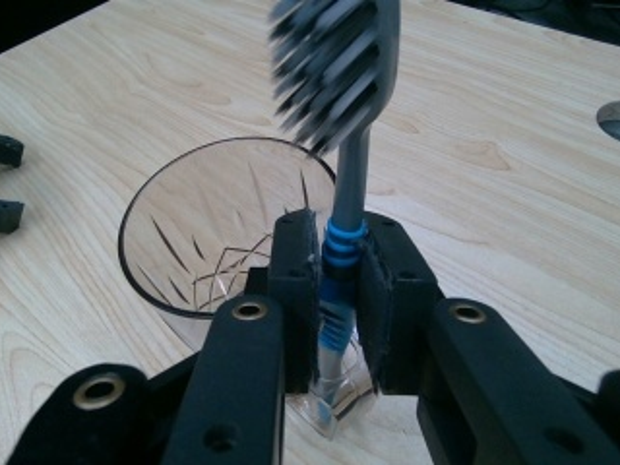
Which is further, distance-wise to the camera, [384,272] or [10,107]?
[10,107]

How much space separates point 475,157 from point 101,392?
27.5cm

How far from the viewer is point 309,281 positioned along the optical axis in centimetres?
7.8

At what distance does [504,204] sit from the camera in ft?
0.845

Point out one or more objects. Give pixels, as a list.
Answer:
- clear cut-glass tumbler (210, 227)

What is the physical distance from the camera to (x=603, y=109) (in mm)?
305

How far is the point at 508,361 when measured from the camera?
0.061m

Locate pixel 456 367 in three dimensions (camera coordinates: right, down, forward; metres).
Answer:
(0.022, 0.020, 0.063)

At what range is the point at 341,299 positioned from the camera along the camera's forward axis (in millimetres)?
98

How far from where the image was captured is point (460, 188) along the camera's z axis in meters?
0.269

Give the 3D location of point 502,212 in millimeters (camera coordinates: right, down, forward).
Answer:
(115, -12, 254)

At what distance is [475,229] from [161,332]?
18.8 cm

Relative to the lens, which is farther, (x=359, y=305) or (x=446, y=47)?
(x=446, y=47)

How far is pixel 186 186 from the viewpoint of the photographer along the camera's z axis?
0.546 ft

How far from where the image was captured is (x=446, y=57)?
0.358 m

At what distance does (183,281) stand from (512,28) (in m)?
0.366

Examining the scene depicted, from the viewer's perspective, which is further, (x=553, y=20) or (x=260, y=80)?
(x=553, y=20)

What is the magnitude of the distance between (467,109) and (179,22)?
0.321 metres
